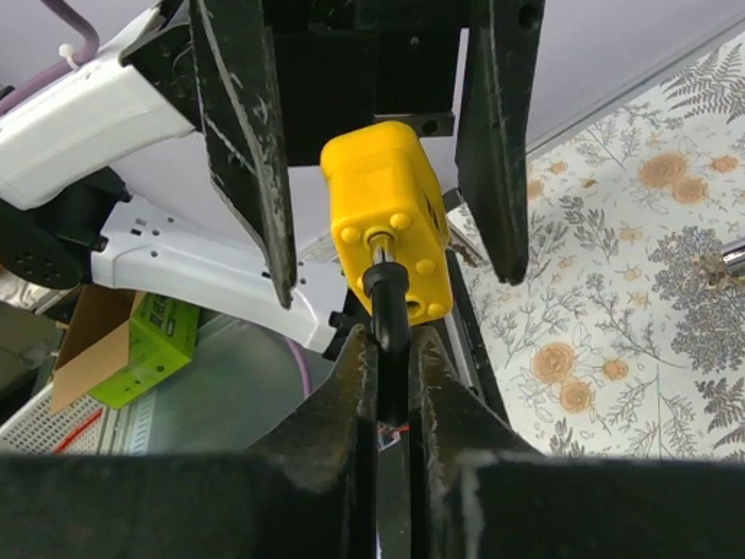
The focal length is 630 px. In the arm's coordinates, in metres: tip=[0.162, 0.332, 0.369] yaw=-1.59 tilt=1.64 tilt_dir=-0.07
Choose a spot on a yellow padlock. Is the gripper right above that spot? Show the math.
Yellow padlock: pixel (388, 202)
Where the gripper would land: (396, 336)
Error right in the picture: about 0.010 m
Error up in the picture: about 0.025 m
Picture right, in the arm's axes = (cos(yaw), sin(yaw)) = (cos(-1.59), sin(-1.59)) = (-0.019, -1.000)
Picture up, in the arm's axes = (-sin(yaw), cos(yaw)) = (1.000, -0.019)
Move = error right * picture right + error up * picture up = 0.010 * (-0.019, -1.000) + 0.025 * (1.000, -0.019) = (0.025, -0.010) m
Goal = tip + move = (0.162, 0.332) + (0.025, -0.010) = (0.187, 0.322) m
Length of the move = sqrt(0.025^2 + (-0.010)^2) = 0.027 m
Lined up (within 0.02 m)? 0.027 >= 0.02, so no
